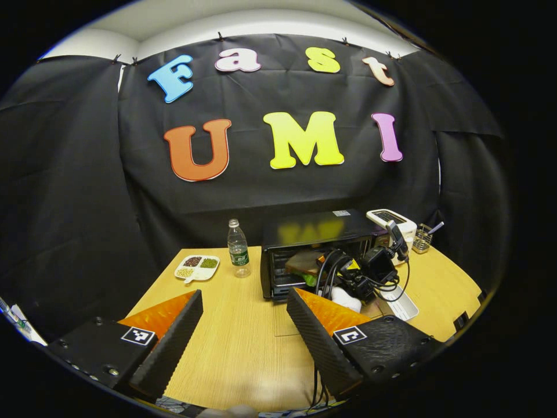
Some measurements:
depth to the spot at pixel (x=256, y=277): 56.3 centimeters
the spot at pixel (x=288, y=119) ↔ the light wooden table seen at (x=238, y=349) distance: 93.9 centimeters
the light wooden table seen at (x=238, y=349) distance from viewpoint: 28.7 centimeters
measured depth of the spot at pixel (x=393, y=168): 81.0 centimeters
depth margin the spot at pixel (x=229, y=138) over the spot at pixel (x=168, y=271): 17.7 centimeters
